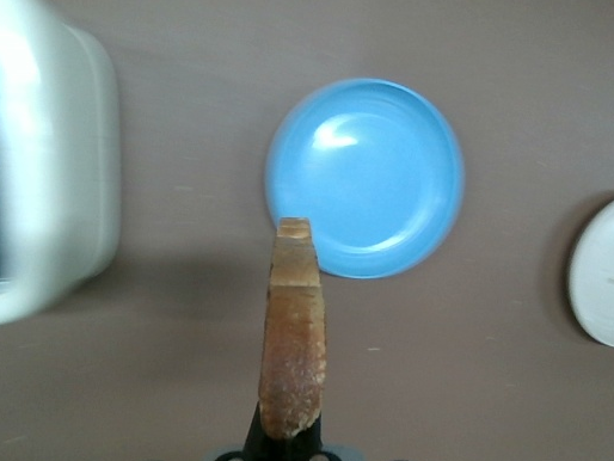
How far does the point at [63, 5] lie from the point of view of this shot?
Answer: 41.6 centimetres
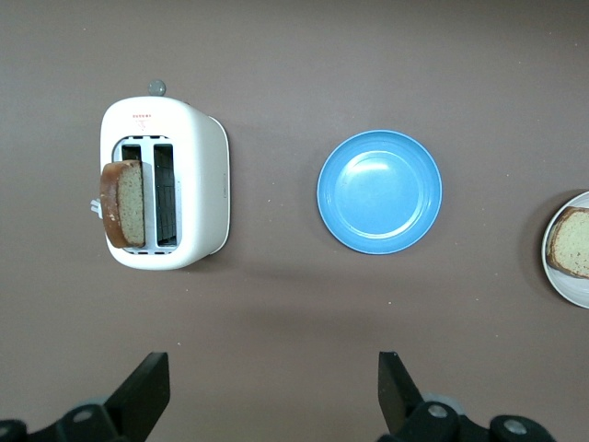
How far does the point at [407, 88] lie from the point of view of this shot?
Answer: 57.1 centimetres
